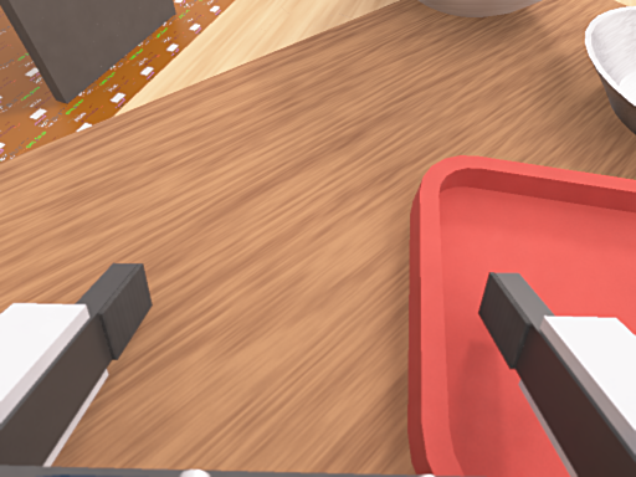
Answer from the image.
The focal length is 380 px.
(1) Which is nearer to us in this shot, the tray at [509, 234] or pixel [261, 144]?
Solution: Looks like the tray at [509, 234].
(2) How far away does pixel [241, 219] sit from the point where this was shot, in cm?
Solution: Pixel [241, 219] sits about 14.9 centimetres away.
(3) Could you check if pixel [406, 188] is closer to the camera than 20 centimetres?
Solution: Yes.
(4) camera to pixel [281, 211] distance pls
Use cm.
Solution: About 15.2 centimetres.
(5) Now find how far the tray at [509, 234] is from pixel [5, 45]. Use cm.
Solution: 241.7 centimetres
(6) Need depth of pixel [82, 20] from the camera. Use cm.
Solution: It's roughly 152.0 centimetres from the lens.
